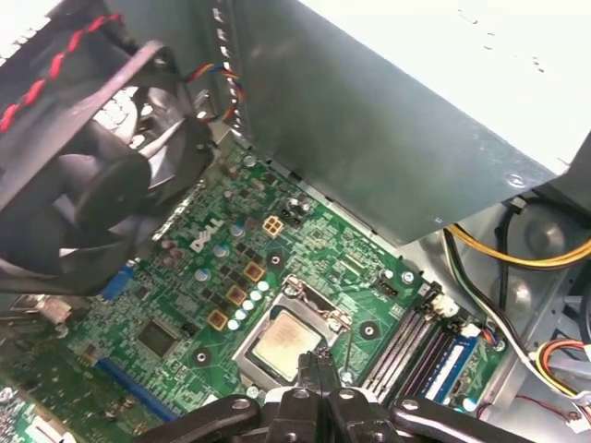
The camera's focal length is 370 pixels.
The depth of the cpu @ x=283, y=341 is 22.9 cm.
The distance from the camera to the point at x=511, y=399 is 23.7 cm.
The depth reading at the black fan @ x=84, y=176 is 13.0 cm.
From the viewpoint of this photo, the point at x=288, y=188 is 25.3 cm away.
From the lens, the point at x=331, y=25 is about 12.1 cm away.
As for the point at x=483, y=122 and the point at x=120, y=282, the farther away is the point at x=120, y=282.
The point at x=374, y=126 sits 15.4 cm from the camera.
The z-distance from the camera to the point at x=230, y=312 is 23.7 cm.
